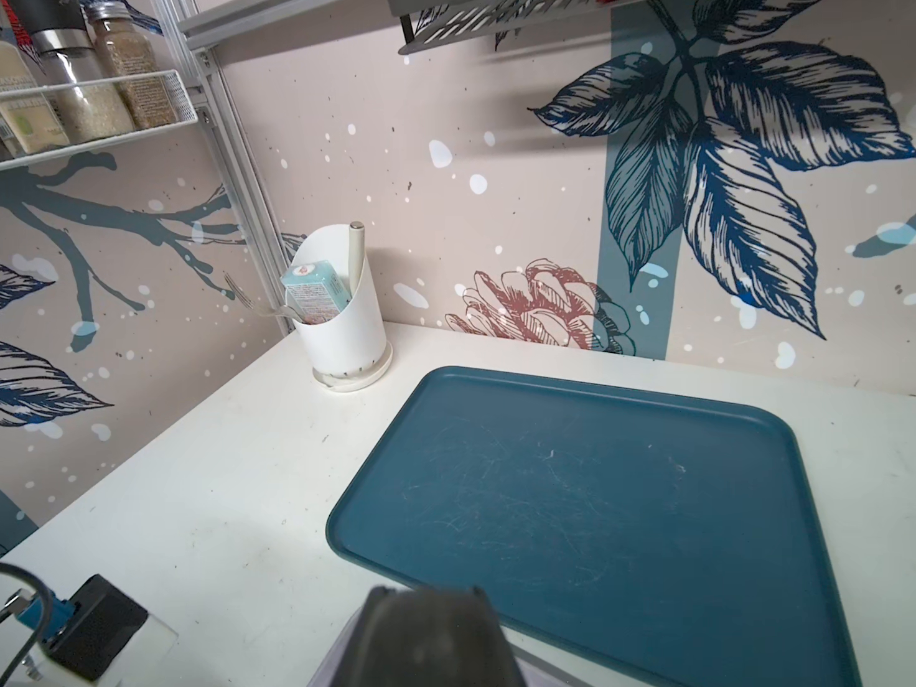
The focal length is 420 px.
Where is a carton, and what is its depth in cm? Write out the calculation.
Pixel: (315, 298)
Edges: (300, 264), (333, 317)
Size in pixels = √((333 - 300)² + (317 - 264)²) = 62 px
Physical size ≈ 7.5 cm
Distance = focal length · physical size / size in pixels = 420 · 7.5 / 62 = 50.8 cm
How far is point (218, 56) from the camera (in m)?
0.599
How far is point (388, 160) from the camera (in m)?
0.572
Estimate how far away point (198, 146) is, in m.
0.631
